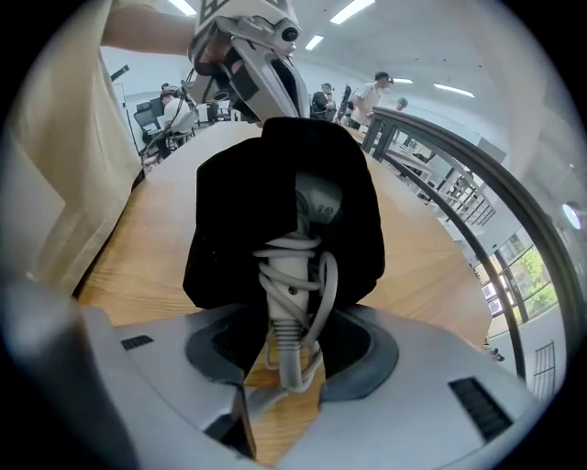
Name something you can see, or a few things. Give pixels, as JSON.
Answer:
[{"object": "grey hair dryer", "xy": [315, 204]}, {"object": "handle", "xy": [288, 274]}]

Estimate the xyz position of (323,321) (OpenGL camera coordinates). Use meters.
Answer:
(0.019, -0.056, -0.076)

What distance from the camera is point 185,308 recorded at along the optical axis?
9.7 cm

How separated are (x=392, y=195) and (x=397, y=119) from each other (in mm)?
497

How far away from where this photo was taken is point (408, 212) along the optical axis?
0.942 feet

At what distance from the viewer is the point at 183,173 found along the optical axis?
9.04 inches

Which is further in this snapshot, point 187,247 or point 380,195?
point 380,195

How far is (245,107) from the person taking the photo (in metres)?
0.122

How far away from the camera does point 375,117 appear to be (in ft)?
1.953

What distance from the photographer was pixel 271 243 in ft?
0.275

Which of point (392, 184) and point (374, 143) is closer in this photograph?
point (392, 184)

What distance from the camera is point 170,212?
0.162m

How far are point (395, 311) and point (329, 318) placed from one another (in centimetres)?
12.1

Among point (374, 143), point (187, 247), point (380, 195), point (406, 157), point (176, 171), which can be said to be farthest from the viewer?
point (406, 157)

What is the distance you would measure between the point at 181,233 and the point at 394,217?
0.376 metres

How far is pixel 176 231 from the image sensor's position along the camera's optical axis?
145mm

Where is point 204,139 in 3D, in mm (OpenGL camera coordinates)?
(-314, 330, -394)

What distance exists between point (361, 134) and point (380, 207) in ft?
4.837
